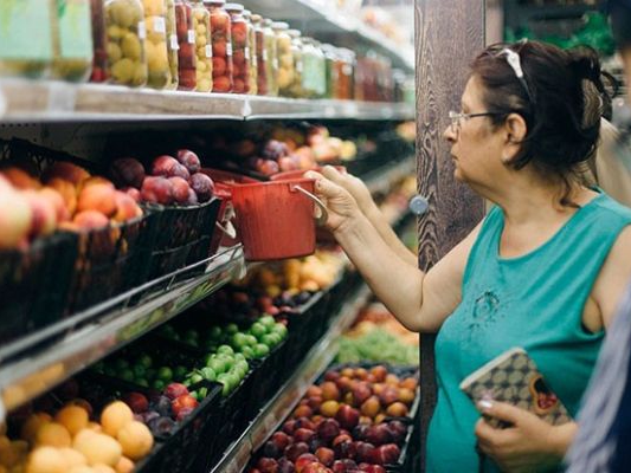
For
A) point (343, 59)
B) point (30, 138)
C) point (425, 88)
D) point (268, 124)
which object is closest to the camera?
point (30, 138)

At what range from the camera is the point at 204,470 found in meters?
2.23

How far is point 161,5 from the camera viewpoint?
7.06 ft

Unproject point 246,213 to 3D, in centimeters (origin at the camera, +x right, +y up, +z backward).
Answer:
(-18, 6, -244)

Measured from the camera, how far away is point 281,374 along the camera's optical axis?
310cm

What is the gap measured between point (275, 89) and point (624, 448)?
216 centimetres

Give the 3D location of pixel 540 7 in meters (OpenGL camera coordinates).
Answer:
(1.01, 1.03, -4.18)

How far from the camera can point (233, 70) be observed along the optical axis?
2783 millimetres

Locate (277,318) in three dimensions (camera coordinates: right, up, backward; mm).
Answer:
(-129, -281, -3166)

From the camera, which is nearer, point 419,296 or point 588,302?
point 588,302

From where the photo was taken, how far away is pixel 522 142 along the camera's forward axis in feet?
7.18

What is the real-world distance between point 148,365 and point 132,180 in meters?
0.52

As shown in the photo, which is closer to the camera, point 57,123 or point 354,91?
point 57,123

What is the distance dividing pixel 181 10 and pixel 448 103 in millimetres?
891

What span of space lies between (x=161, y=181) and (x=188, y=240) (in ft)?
0.48

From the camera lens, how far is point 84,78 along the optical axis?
1.61 metres

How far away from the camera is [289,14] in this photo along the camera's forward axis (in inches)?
163

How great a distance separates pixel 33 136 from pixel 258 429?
1081 mm

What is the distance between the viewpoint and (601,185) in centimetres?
263

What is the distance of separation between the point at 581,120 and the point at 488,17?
1732 millimetres

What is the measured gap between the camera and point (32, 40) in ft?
4.52

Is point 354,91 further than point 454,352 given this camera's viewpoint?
Yes

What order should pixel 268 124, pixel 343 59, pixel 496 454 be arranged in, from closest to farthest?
1. pixel 496 454
2. pixel 268 124
3. pixel 343 59
